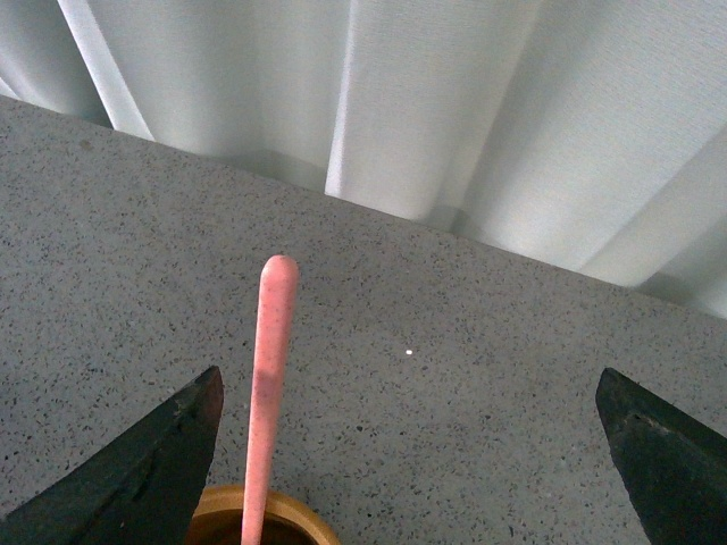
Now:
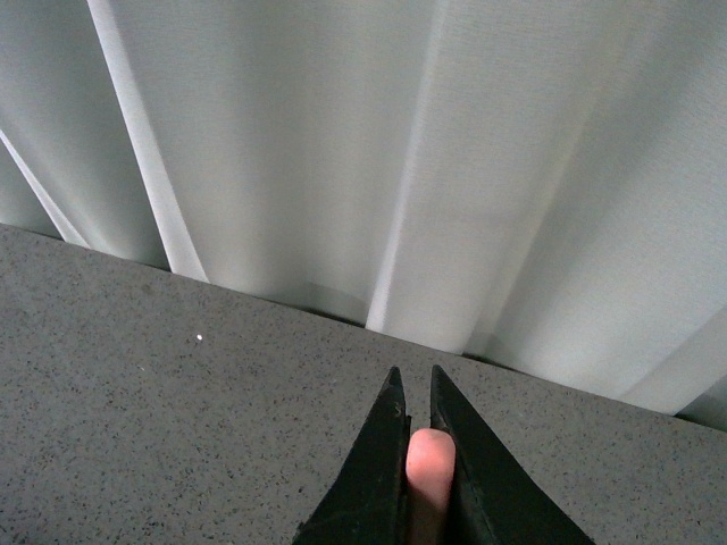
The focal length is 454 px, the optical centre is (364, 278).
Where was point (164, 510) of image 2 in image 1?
[103, 359]
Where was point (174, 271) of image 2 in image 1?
[116, 128]
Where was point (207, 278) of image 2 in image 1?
[152, 136]
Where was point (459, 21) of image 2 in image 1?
out of view
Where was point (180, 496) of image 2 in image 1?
[119, 347]
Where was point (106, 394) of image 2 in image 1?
[41, 249]
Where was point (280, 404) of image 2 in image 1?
[227, 263]
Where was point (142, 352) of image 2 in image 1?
[80, 208]
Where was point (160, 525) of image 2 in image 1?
[99, 372]
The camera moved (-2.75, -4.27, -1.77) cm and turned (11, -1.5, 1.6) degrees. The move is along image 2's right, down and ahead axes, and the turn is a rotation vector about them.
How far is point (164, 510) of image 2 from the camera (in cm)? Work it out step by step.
Same point in image 1: (103, 359)
Lens distortion: small
Corrected for the turn = (103, 359) rotated by (-11, 1.5, -1.6) degrees = (108, 459)
Disparity in x = 108 − 164 = -56 px
Pixels from centre = 108 − 364 = -256 px
Depth = (focal length × move right − pixels from centre × move ahead) / disparity = (454 × (-2.75) − (-256) × (-1.77)) / (-56) = (-1248.5 − 453.12) / (-56) = -1701.62 / (-56) = 30.4 cm
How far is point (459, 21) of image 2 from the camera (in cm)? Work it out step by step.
Same point in image 1: out of view, so can't triangulate
Estimated depth ≈ 19.9 cm
